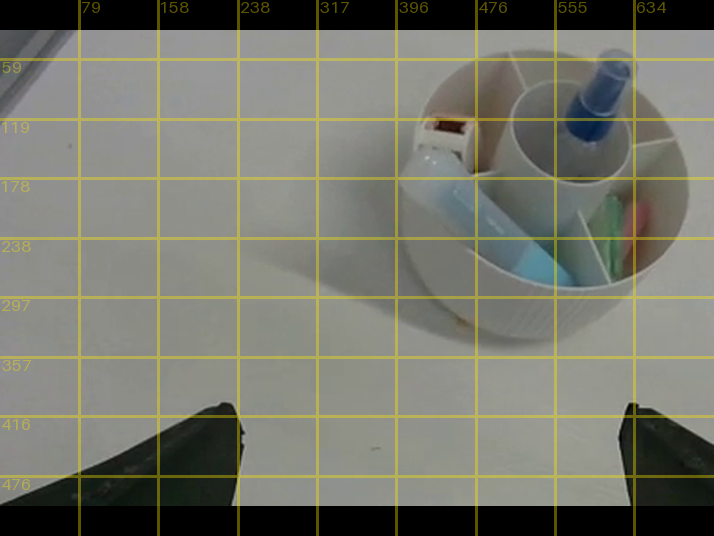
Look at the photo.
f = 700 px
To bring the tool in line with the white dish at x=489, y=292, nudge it right.
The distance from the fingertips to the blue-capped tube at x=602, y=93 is 21.6 cm.
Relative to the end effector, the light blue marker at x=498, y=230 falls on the right.
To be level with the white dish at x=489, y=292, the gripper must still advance 16.2 cm.
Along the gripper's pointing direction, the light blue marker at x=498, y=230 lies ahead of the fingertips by 16.8 cm.
